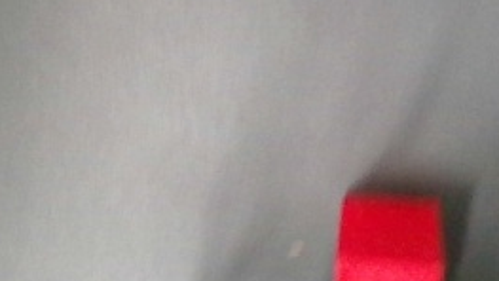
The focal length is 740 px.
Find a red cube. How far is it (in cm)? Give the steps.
Location: (391, 234)
Endpoints: (334, 266), (444, 270)
Span in the image = sqrt((444 - 334)**2 + (270 - 266)**2) = 110 px
Physical span ~ 3.3 cm
Depth = focal length * physical span / span in the image = 740 * 3.3 / 110 = 22.2 cm
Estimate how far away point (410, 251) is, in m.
0.226
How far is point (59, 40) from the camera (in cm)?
26.8
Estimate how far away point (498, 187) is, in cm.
25.2
